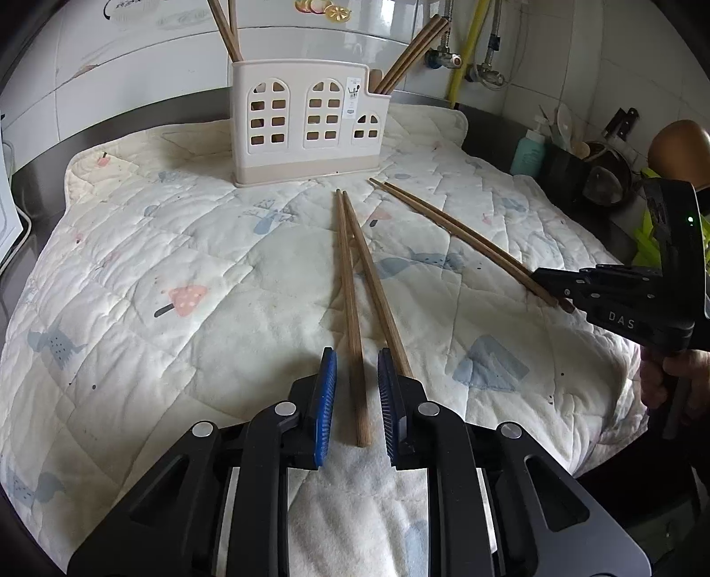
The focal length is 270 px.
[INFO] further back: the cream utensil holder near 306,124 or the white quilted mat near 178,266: The cream utensil holder
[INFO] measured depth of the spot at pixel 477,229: 0.255 metres
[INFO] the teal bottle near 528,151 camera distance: 0.453 metres
